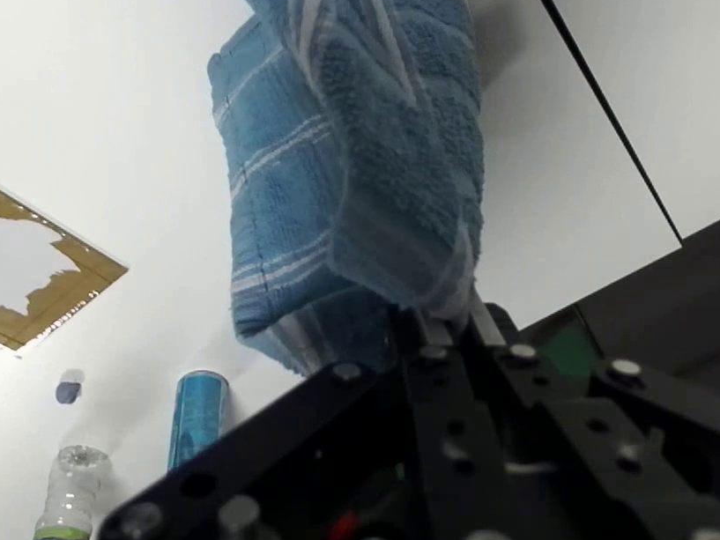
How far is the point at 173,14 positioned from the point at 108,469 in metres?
0.721

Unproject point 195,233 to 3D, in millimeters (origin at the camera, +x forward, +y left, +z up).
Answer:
(618, 172, 39)

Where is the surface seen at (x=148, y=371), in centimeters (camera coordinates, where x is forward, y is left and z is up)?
(76.6, 27.3, -13.0)

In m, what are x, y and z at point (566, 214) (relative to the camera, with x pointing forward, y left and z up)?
(0.665, -0.222, 0.061)

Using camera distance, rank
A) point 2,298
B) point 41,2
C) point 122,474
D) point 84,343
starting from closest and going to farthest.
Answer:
point 41,2 < point 2,298 < point 84,343 < point 122,474

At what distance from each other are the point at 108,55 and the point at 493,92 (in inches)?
13.15

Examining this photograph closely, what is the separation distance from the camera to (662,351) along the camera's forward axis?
148.0 cm

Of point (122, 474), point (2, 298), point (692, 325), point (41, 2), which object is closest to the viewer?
point (41, 2)

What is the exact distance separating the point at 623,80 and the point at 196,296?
48.8 centimetres

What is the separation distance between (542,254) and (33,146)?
543mm

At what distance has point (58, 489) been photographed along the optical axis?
0.828 metres

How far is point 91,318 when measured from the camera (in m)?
0.686

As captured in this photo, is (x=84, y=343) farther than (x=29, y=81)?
Yes

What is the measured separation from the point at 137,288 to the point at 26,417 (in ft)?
1.007

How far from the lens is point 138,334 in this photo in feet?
2.347

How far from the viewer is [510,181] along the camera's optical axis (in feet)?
2.046

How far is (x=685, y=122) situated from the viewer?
0.600 metres

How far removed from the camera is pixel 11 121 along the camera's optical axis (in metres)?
0.506

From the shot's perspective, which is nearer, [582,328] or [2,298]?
[2,298]

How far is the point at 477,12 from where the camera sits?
49.3 centimetres

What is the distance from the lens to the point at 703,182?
658 millimetres

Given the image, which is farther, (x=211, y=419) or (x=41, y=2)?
(x=211, y=419)

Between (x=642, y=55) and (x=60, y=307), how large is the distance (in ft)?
2.116
